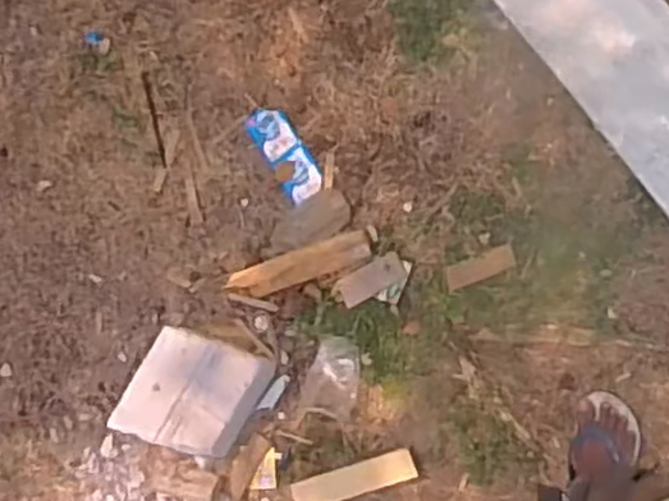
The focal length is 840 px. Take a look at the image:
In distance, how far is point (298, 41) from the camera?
63.49 inches

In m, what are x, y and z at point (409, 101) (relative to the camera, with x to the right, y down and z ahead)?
(0.138, -0.264, 1.523)

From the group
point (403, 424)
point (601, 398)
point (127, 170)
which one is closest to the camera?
point (601, 398)

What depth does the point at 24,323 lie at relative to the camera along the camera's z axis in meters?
1.708

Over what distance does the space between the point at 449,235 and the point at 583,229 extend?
0.233 m

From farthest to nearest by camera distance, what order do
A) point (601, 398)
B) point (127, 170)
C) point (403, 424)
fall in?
point (127, 170), point (403, 424), point (601, 398)

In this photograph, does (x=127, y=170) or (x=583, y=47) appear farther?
(x=127, y=170)

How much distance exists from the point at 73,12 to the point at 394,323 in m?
0.874

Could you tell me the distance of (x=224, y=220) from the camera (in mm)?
1635

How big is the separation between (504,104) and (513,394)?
0.506m

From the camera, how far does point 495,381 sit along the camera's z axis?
1.398 metres

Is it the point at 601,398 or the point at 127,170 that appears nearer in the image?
the point at 601,398

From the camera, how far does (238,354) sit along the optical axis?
1.509 metres

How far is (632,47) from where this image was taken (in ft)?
4.433

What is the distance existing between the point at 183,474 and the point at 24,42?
90.2 cm

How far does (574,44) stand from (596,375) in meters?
0.543

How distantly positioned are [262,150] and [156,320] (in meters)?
0.383

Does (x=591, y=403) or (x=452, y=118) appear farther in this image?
(x=452, y=118)

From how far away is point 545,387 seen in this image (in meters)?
1.360

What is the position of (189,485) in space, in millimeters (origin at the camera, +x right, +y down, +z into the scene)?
(-265, 437, 1571)

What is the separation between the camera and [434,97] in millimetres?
1517

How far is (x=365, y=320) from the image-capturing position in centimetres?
151.1

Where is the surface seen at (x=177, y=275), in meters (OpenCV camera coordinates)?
(-0.296, 0.051, 1.652)
